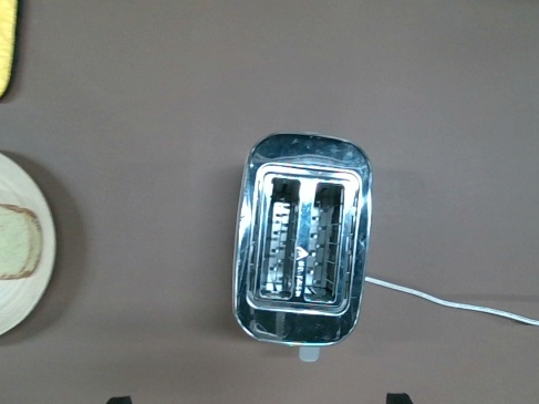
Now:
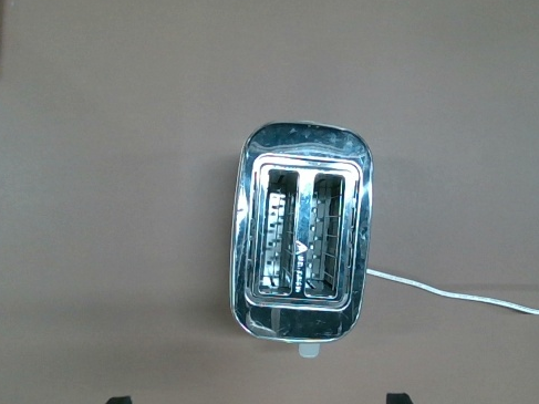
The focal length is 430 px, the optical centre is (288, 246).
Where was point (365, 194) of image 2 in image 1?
[364, 203]
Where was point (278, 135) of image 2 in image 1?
[281, 146]
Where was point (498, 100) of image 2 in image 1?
[499, 114]
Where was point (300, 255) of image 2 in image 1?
[300, 260]
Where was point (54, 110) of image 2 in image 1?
[71, 120]
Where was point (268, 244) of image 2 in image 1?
[271, 250]
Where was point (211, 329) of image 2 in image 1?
[216, 333]
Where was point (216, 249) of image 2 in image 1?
[222, 255]
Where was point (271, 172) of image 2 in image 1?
[275, 181]
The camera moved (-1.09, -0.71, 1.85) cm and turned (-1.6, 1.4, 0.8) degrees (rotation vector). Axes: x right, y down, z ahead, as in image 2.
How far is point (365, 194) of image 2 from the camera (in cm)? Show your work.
Match in image 1: (364, 203)
Lens distortion: small
Corrected for the turn = (364, 203) rotated by (1.6, -1.4, -0.8) degrees = (353, 190)
Parallax in x = 353 − 365 = -12 px
Pixels from centre = 353 − 288 = 65 px
Depth = (focal length × move right − pixels from centre × move ahead) / parallax = (430 × (-1.09) − 65 × 1.85) / (-12) = (-468.7 − 120.25) / (-12) = -588.95 / (-12) = 49.1 cm
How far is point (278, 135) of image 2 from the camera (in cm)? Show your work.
Match in image 1: (281, 146)
Lens distortion: small
Corrected for the turn = (281, 146) rotated by (1.6, -1.4, -0.8) degrees = (269, 133)
Parallax in x = 269 − 278 = -9 px, too small to triangulate
Depth ≈ 47.2 cm
